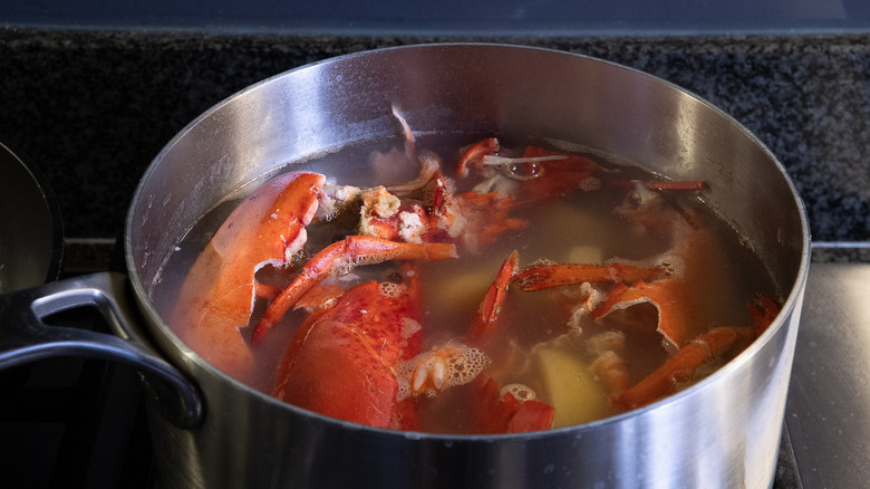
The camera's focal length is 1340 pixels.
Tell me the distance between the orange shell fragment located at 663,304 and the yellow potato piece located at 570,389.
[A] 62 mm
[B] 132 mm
A

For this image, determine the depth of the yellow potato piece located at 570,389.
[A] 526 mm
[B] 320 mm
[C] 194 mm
A

